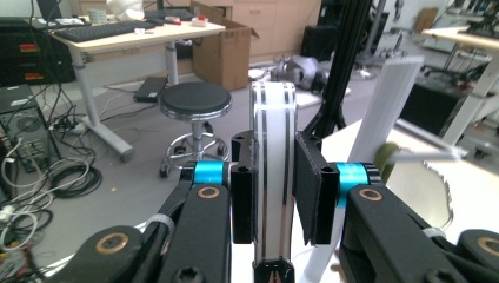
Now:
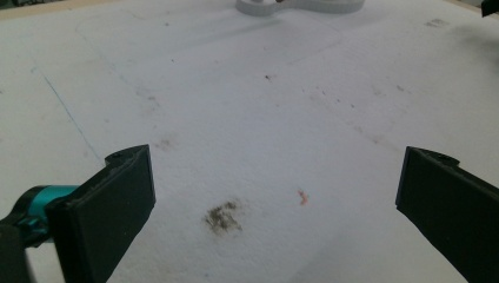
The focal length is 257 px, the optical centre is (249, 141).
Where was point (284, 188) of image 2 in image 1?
out of view
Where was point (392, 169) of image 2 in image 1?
out of view
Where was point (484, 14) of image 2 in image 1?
out of view
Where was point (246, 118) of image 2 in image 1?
out of view
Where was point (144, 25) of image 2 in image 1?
out of view
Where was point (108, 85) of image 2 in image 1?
out of view
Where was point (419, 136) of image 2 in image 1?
out of view
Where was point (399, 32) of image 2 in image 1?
out of view
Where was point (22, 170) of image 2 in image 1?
out of view
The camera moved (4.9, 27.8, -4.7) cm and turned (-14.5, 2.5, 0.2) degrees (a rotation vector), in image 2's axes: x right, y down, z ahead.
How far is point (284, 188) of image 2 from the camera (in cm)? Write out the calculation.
In image 1: out of view, so can't triangulate
Depth by eye ≈ 17.8 cm
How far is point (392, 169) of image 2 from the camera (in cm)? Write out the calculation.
In image 1: out of view, so can't triangulate
Depth by eye ≈ 20.0 cm
